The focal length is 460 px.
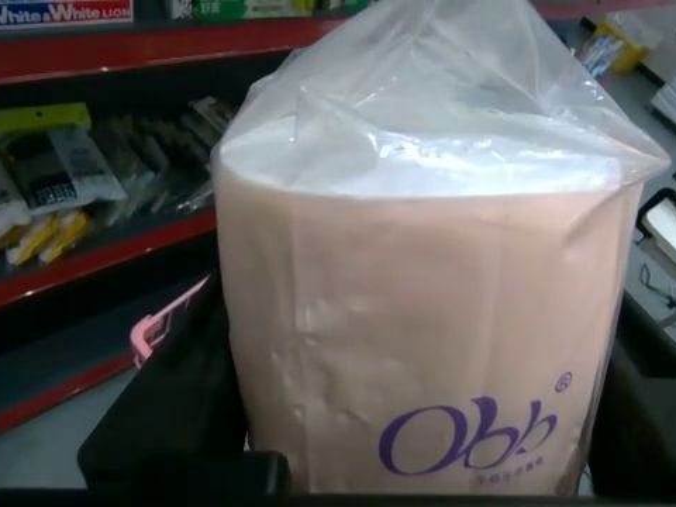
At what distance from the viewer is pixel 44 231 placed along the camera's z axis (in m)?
0.806

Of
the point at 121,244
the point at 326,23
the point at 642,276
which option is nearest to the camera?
the point at 326,23

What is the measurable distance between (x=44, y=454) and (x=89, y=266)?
540mm

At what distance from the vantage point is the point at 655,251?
114.1cm

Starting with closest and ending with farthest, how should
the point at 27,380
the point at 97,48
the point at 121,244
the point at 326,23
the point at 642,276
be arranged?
the point at 97,48 → the point at 326,23 → the point at 121,244 → the point at 27,380 → the point at 642,276

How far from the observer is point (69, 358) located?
1.130 metres

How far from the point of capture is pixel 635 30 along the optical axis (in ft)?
11.448

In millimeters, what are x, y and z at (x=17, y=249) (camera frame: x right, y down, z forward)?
(-539, -6, 808)

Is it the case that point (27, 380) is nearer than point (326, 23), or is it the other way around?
point (326, 23)

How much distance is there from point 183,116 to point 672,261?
123.8cm

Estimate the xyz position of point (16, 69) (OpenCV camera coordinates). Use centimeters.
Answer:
(-35.9, -20.6, 53.7)

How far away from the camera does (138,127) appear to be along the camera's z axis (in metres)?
0.988

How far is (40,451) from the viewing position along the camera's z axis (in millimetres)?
1092

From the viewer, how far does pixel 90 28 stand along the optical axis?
0.573 metres

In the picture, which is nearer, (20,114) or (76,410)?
(20,114)

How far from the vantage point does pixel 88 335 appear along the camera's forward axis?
1.167m

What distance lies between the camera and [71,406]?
115.6cm

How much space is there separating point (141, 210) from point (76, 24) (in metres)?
0.400

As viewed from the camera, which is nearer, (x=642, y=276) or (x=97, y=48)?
(x=97, y=48)

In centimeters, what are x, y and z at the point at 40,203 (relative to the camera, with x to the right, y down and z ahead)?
(-48.4, -8.1, 77.9)

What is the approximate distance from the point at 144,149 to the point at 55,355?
0.553 meters

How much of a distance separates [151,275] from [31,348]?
304 millimetres

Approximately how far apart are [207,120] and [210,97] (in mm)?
68
